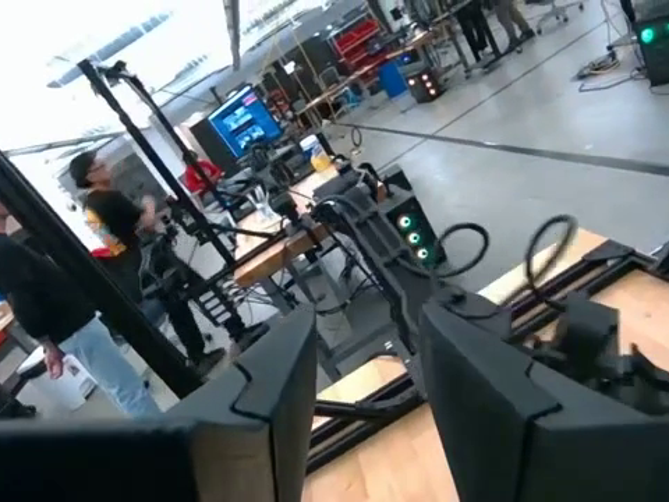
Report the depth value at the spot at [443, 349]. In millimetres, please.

89

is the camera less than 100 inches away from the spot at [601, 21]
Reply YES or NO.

NO.

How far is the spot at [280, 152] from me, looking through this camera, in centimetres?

308.3

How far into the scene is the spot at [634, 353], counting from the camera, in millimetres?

384

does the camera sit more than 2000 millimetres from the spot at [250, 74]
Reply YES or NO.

YES.

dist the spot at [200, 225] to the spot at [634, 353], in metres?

1.912

